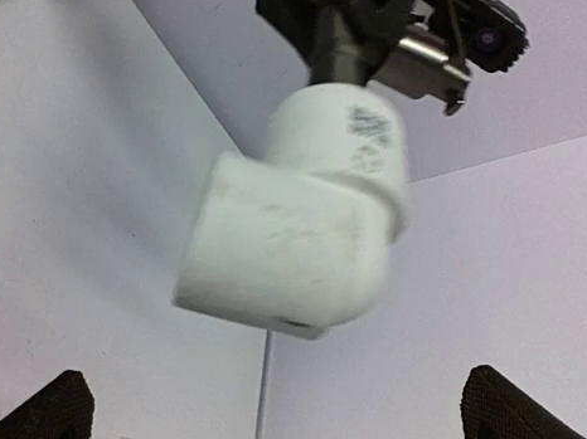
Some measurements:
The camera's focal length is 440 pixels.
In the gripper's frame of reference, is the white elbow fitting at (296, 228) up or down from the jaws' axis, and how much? up by 0.045 metres
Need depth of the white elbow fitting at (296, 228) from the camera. approx. 0.078 metres
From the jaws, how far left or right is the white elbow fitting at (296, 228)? right by 0.001 metres
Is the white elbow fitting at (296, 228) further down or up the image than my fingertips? up
